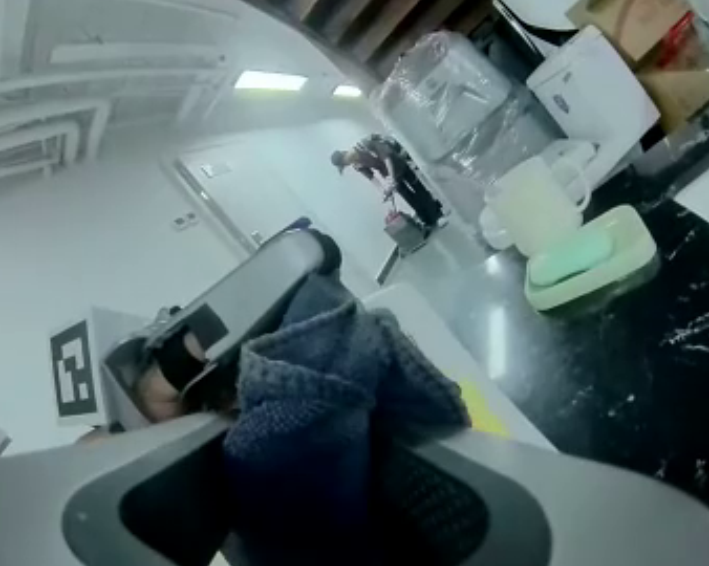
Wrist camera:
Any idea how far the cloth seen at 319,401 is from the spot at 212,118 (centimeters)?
321.0 cm
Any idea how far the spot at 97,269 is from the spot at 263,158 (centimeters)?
185.8 cm
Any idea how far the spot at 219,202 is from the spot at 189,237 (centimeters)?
40.1 cm
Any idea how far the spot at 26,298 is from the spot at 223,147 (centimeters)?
194.9 cm
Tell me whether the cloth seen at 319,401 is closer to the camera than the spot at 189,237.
yes
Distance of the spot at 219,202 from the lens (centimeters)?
215.0 cm
